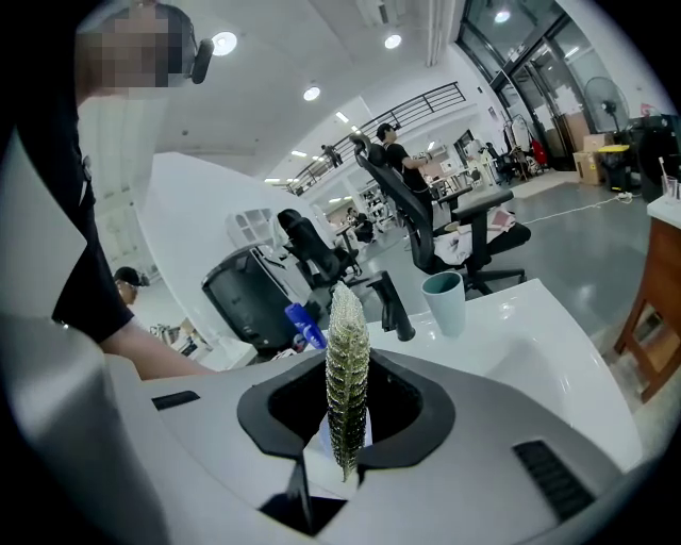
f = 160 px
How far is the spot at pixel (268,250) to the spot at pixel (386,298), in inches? About 59.6 in apart.
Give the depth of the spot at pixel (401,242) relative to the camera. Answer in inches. The camera is 107.5 in from the spot at pixel (401,242).
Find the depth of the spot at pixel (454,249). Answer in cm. Somewhere near 58.7 cm.
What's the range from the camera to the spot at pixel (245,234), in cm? 234.6 cm from the camera.
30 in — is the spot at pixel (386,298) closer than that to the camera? Yes
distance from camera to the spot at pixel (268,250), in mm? The spot at pixel (268,250) sits about 1527 mm away.
